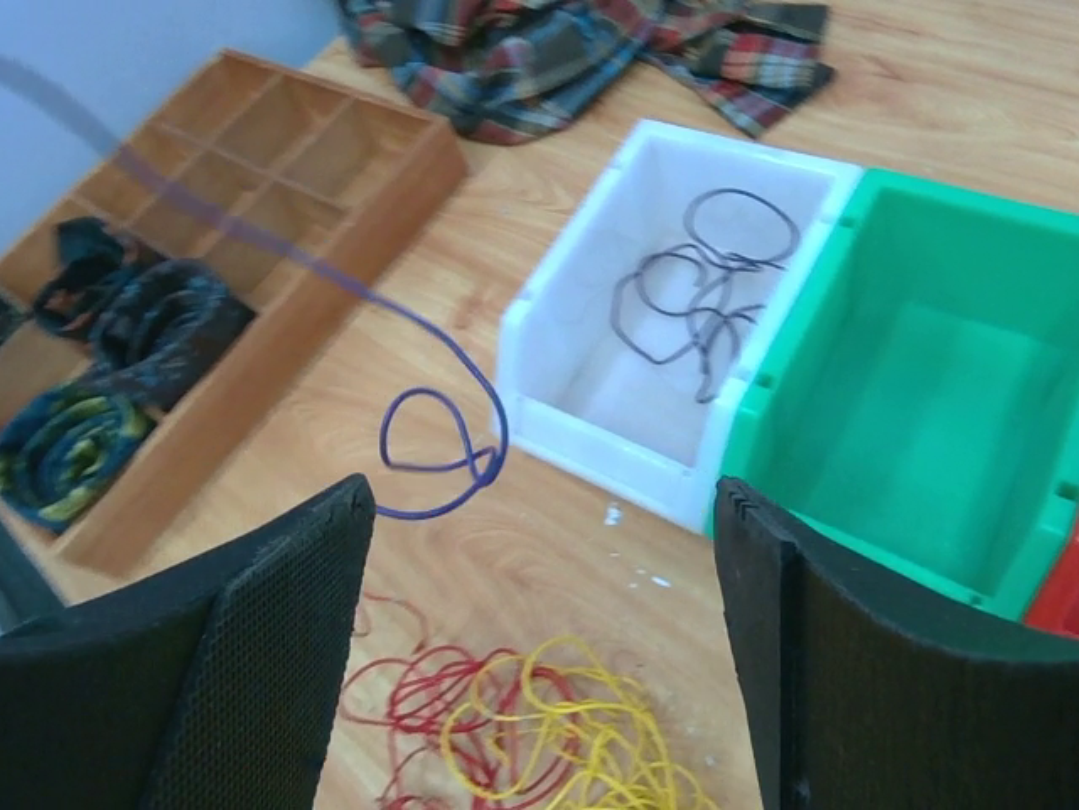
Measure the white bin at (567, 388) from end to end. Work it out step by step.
Actual size ≈ 18.6 cm
Edge pixels: (580, 475), (730, 139)
Size in the image = √((730 − 580)² + (475 − 139)²) = 368 px
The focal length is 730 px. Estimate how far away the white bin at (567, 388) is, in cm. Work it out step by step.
Depth = focal length × actual size / size in the image = 730 × 18.6 / 368 = 36.9 cm
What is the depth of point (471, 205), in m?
0.503
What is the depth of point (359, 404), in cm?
44.3
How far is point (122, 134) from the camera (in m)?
0.592
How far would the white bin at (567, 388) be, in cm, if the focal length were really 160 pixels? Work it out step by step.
Depth = focal length × actual size / size in the image = 160 × 18.6 / 368 = 8.1 cm
